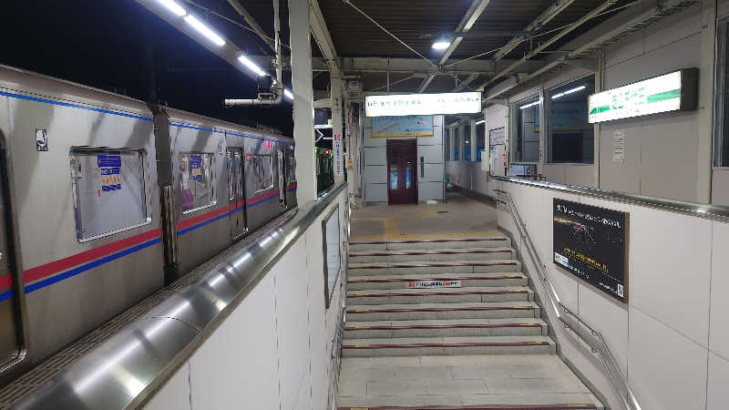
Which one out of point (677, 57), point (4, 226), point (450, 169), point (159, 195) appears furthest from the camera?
point (450, 169)

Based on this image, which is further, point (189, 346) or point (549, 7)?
point (549, 7)

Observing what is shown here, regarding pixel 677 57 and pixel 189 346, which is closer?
pixel 189 346

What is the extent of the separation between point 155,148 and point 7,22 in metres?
4.33

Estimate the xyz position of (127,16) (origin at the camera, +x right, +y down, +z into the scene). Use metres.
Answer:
(-3.98, -3.15, 7.41)

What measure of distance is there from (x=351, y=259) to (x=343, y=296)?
0.97 metres

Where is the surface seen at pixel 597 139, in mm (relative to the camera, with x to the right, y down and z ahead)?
(3828, -1071, 7270)

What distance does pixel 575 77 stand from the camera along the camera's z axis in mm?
8164

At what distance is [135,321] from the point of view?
112 centimetres

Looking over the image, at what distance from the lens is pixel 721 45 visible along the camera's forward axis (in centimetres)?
471

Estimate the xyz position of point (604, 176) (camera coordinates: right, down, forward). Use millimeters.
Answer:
(3880, -464, 7145)

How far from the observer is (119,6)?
22.8 feet

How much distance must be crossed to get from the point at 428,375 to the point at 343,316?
4.77 ft

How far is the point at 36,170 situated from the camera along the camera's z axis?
2.58m

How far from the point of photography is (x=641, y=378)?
376 centimetres

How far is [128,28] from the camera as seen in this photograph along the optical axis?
8094 mm

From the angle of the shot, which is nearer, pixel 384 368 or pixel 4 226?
pixel 4 226

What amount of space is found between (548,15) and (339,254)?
4183 millimetres

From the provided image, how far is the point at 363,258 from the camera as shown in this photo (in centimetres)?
730

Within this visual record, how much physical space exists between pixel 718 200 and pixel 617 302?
1816mm

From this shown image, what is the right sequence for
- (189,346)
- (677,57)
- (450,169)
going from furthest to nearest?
(450,169), (677,57), (189,346)

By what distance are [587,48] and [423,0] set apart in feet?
8.94

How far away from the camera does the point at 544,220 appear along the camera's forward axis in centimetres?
585
